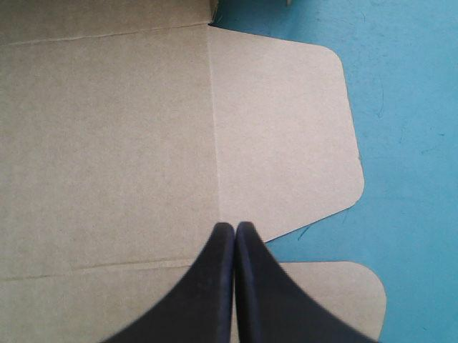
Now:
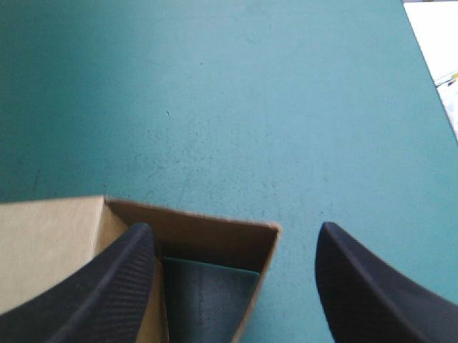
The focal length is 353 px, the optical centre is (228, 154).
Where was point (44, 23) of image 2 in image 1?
out of view
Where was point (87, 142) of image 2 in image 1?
out of view
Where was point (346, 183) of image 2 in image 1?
out of view
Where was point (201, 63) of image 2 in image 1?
out of view
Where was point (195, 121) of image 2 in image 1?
out of view
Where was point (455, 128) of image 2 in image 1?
out of view
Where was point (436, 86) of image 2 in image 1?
out of view
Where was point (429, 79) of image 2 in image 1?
out of view
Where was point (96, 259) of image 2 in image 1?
on the gripper
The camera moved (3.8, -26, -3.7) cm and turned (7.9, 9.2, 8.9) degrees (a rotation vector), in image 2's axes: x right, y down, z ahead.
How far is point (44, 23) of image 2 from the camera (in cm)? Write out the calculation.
Same point in image 1: out of view, so can't triangulate
Depth ≈ 51.4 cm
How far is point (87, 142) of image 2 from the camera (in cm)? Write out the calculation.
Same point in image 1: out of view, so can't triangulate
Depth ≈ 43.2 cm
